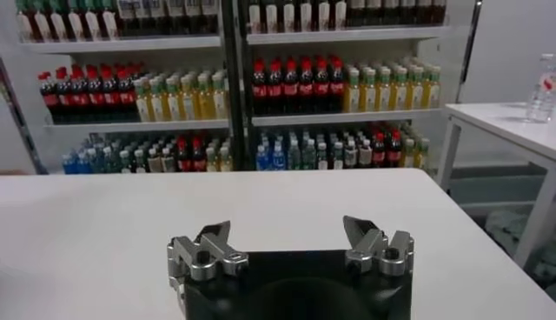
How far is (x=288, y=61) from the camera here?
1391 mm

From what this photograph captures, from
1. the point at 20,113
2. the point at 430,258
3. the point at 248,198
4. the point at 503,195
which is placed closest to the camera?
the point at 430,258

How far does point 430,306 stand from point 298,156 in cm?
110.3

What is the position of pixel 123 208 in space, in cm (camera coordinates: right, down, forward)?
(-29.9, 8.5, 54.4)

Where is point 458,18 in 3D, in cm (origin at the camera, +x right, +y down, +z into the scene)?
(74.3, -60.7, 119.8)

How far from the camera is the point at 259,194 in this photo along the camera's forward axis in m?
0.574

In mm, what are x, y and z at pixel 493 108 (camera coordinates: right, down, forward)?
(837, -217, 1124)

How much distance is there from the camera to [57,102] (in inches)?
52.83

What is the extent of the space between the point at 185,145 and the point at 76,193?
2.767 ft

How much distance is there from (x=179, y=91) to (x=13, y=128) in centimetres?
154.9

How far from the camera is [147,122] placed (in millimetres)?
1371

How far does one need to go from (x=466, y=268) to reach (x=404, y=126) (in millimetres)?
1296

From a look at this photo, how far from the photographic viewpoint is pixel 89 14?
1.231 metres

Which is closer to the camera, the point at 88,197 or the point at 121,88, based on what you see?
the point at 88,197

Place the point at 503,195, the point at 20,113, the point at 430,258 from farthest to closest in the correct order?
1. the point at 503,195
2. the point at 20,113
3. the point at 430,258

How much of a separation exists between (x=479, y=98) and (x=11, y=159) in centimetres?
334.6

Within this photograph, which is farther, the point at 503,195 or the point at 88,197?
the point at 503,195

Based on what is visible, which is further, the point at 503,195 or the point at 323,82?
the point at 503,195

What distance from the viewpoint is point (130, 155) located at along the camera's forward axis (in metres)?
1.452

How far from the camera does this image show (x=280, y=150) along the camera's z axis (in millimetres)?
1414

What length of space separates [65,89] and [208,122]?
0.677 meters

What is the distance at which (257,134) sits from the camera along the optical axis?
5.178 ft

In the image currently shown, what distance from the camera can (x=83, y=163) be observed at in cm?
142.5
